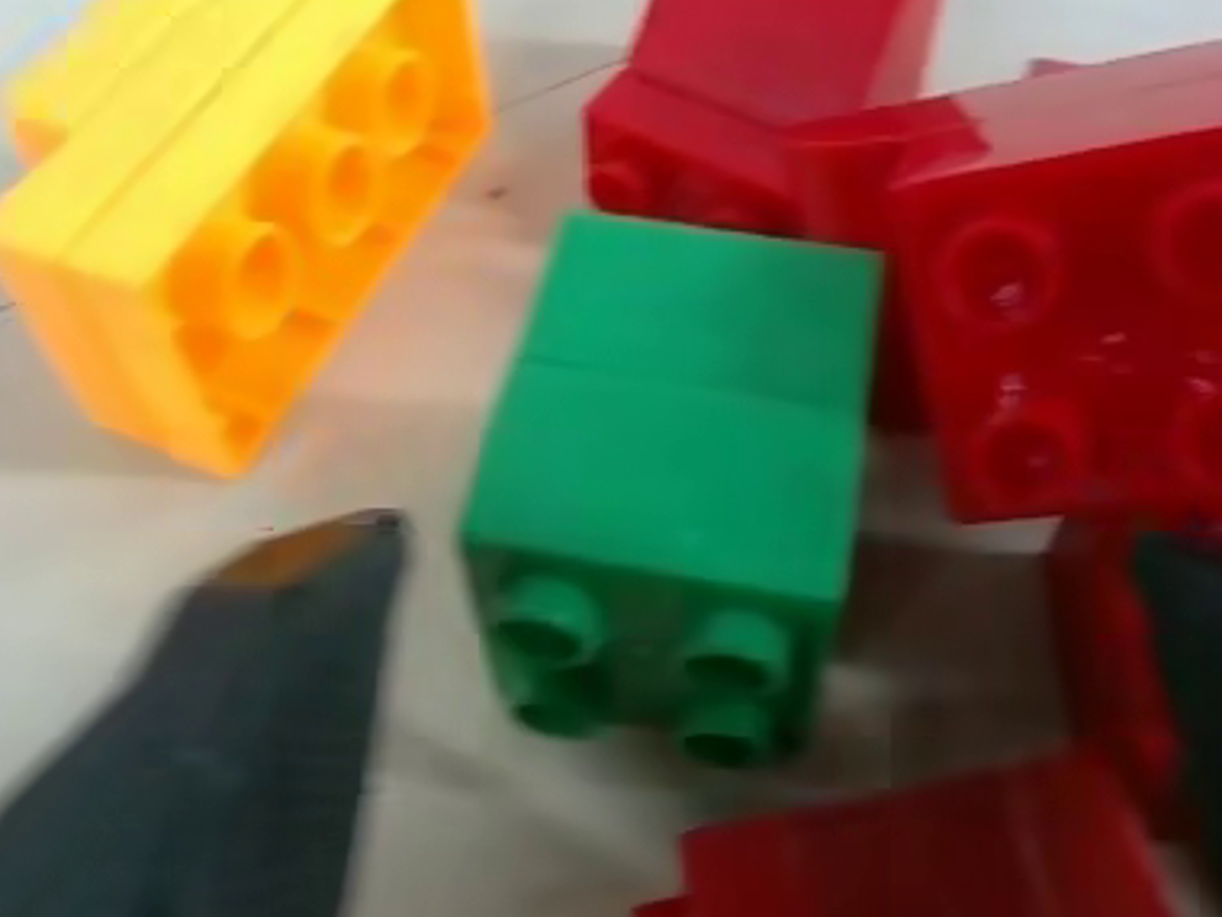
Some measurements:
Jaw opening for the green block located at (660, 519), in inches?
1.2

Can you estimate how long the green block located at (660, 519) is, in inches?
1.8

